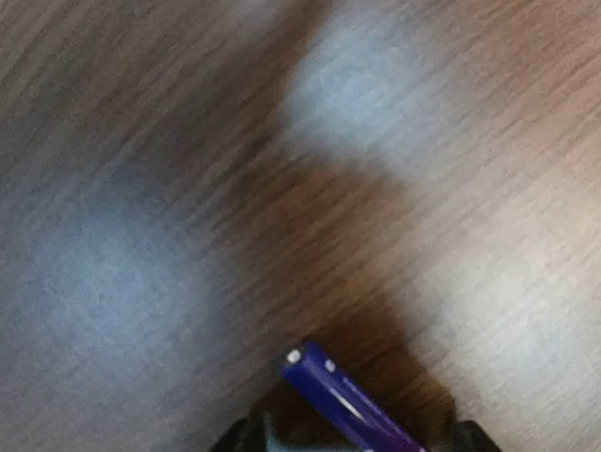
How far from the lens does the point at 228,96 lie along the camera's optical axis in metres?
0.089

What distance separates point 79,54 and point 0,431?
0.112m

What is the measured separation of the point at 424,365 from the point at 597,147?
2.51 inches

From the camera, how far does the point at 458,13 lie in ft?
0.271

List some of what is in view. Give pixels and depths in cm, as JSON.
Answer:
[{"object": "battery", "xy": [356, 414], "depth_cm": 8.9}, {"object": "bench", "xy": [537, 121], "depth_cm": 8.4}]

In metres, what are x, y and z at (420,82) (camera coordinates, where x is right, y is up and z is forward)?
(0.024, 0.030, 0.085)

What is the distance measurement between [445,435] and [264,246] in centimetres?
6.2

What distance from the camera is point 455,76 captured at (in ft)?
0.277

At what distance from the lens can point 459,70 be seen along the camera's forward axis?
0.276 feet

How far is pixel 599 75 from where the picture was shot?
0.081 metres

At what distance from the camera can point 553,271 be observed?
0.286 ft

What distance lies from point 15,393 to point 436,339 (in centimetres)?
11.6

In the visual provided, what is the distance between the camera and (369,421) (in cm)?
8.9

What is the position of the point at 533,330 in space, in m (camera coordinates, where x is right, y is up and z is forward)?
(0.053, -0.024, 0.089)

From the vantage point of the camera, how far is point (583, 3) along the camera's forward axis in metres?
0.079
